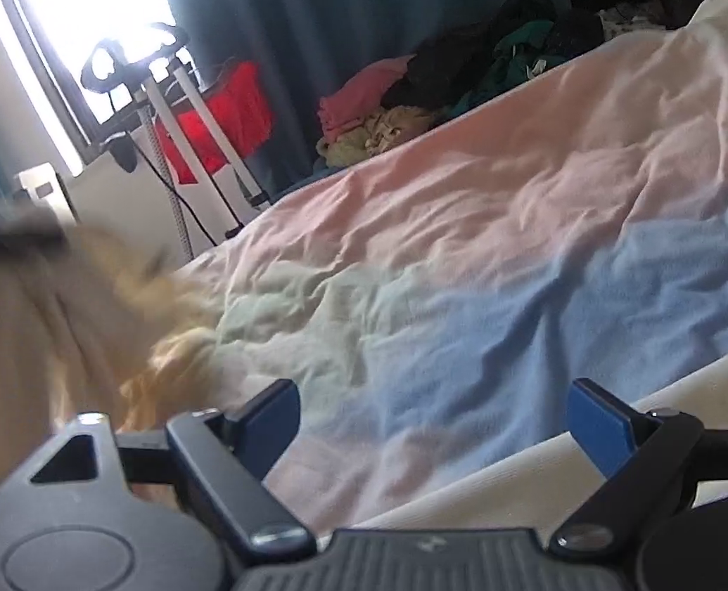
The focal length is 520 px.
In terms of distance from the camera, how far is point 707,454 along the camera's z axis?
0.077m

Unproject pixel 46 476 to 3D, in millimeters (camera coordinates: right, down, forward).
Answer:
(-55, 31, 73)

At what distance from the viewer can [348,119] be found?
133.9 centimetres

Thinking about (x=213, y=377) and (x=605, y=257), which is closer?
(x=605, y=257)

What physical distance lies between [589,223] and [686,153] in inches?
4.49

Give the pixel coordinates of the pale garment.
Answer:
(74,333)

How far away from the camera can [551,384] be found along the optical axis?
251 mm

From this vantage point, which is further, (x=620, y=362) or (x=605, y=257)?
(x=605, y=257)

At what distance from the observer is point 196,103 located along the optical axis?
3.834 ft

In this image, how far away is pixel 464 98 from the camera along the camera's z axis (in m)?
1.130

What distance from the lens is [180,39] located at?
1.192 metres

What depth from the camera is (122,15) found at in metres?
1.509

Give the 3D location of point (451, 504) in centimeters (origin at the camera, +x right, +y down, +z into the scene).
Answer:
(3.5, 8.9, 20.8)

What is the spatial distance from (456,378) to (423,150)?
294mm

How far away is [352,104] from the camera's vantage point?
1.326 m

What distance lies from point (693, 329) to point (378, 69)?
1.338 metres

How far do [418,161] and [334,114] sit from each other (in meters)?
0.905

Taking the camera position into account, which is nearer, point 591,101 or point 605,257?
point 605,257
